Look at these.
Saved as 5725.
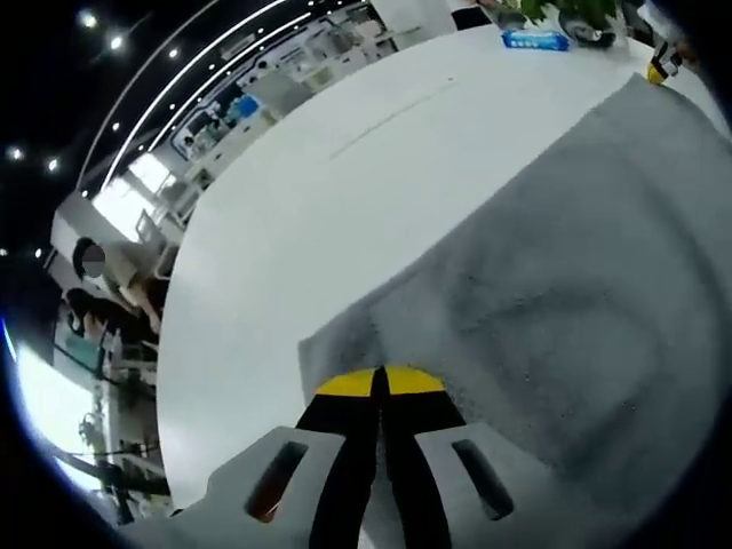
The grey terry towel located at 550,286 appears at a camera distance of 10.1 cm.
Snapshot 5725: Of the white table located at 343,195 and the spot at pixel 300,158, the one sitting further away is the spot at pixel 300,158.
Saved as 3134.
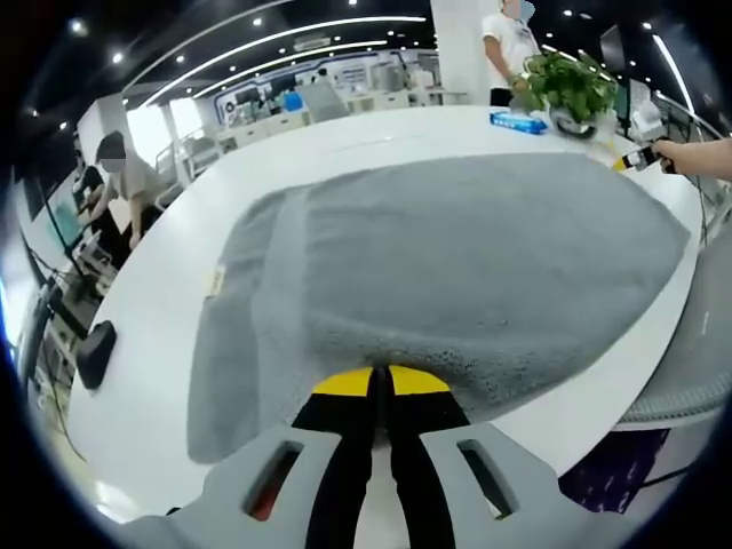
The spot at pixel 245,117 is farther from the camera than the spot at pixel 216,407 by 390.8 cm.
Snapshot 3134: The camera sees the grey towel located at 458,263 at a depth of 17.3 cm.
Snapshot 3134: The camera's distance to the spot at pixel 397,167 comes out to 33.1 cm.
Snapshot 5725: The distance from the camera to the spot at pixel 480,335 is 10.9 cm.
